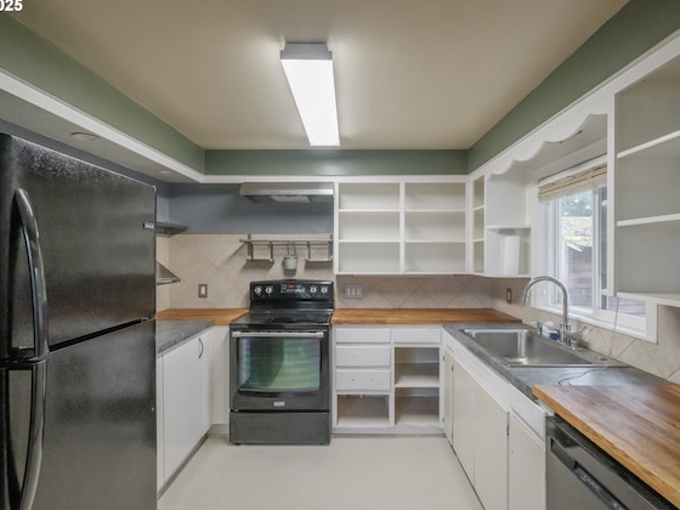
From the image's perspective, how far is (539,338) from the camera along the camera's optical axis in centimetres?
200

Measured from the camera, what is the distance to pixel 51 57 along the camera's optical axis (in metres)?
1.54

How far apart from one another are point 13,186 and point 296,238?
240 cm

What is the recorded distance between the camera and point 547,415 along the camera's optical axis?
1133 millimetres

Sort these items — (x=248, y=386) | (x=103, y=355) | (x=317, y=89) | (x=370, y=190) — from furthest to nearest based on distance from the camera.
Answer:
(x=370, y=190) → (x=248, y=386) → (x=317, y=89) → (x=103, y=355)

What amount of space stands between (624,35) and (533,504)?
6.11 ft

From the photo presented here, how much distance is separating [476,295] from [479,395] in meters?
1.47

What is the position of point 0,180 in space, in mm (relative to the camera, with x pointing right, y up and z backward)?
(-768, 170, -774)

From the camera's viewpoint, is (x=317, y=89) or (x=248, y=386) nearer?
(x=317, y=89)

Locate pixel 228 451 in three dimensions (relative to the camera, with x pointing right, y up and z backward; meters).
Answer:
(-0.82, -1.47, -2.47)

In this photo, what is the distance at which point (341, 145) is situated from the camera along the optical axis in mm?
2893

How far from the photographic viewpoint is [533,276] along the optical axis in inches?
90.5

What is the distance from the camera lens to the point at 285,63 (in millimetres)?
1518

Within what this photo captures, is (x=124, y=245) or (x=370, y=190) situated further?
(x=370, y=190)

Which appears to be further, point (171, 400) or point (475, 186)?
point (475, 186)

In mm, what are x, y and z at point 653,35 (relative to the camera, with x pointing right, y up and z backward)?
(1103, 769, -1072)

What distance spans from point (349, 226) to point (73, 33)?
7.29 ft

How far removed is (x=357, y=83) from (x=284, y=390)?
2.19 metres

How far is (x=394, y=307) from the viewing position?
10.2 ft

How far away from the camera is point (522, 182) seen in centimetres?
244

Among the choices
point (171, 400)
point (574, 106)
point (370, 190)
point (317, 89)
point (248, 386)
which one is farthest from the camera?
point (370, 190)

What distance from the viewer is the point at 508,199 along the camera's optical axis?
245cm

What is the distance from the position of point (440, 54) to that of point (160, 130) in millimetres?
1989
